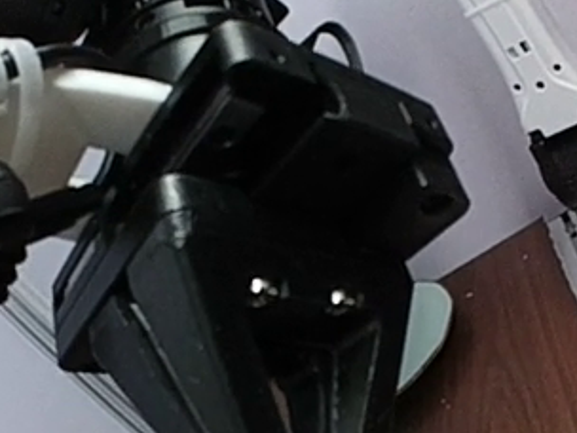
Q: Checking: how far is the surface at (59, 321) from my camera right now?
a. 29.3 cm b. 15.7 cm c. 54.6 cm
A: b
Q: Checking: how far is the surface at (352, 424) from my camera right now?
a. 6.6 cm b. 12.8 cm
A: b
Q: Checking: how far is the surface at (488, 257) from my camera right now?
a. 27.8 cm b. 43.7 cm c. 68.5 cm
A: c
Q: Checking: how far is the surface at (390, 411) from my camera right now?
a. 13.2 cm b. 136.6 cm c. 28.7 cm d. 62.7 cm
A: a
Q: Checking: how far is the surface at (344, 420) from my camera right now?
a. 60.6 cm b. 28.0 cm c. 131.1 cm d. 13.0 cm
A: d
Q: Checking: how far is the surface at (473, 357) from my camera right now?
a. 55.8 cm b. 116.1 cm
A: a
